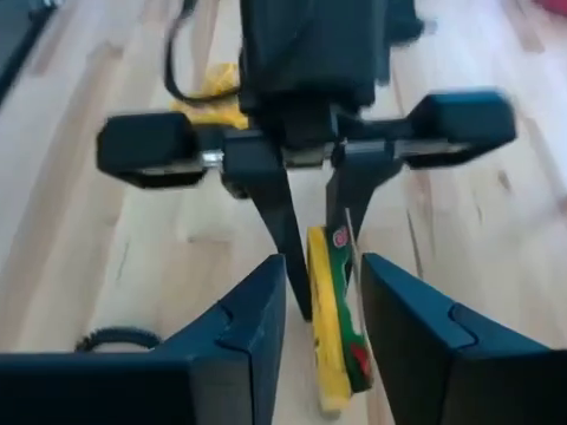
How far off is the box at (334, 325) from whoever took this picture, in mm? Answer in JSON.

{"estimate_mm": 161}

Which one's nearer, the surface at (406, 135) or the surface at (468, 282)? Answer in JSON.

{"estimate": "surface at (406, 135)"}

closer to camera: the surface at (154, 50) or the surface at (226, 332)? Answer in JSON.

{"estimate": "surface at (226, 332)"}

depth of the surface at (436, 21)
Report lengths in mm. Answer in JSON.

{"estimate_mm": 420}

